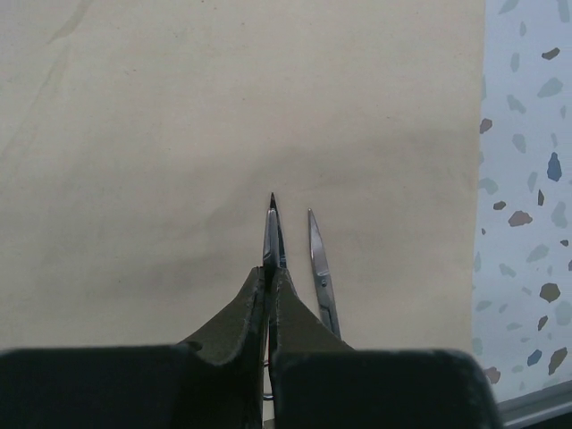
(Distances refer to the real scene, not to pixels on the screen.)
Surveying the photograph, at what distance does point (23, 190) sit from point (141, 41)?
0.093 m

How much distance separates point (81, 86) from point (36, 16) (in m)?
0.033

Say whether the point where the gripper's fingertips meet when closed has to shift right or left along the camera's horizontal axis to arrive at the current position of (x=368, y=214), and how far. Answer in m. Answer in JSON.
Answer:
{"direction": "right", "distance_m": 0.056}

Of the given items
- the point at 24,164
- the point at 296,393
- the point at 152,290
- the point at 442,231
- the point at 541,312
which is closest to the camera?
the point at 296,393

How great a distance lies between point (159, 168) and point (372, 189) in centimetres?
12.3

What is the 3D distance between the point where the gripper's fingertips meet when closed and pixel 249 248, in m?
0.057

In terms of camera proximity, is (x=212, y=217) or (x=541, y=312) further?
(x=541, y=312)

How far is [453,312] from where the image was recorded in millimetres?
250

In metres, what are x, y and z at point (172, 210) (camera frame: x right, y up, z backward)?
(-0.065, 0.004, -0.188)

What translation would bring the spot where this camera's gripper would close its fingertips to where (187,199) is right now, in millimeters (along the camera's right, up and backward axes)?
(-48, 34, -40)

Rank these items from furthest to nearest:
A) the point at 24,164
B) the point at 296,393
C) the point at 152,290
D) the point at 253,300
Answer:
the point at 152,290, the point at 24,164, the point at 253,300, the point at 296,393

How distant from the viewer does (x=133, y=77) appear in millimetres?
170

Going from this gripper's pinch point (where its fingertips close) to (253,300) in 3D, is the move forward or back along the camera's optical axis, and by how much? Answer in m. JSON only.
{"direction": "back", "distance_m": 0.043}

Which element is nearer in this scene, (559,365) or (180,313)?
(180,313)

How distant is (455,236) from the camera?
0.779 feet

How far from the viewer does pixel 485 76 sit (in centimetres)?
22.0

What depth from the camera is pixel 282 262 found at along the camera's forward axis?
0.687 feet

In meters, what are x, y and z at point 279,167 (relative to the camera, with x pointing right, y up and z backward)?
(-0.007, 0.028, -0.197)

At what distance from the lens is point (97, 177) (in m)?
0.175

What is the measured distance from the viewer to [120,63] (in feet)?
0.551

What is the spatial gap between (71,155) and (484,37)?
0.809 feet

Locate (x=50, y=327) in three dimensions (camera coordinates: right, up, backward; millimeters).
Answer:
(-130, -59, -185)

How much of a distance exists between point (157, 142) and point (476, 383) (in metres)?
0.179

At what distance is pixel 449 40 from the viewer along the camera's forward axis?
0.680ft

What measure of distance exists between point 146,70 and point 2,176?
0.086 m

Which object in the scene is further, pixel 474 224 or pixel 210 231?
pixel 474 224

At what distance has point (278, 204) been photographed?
201mm
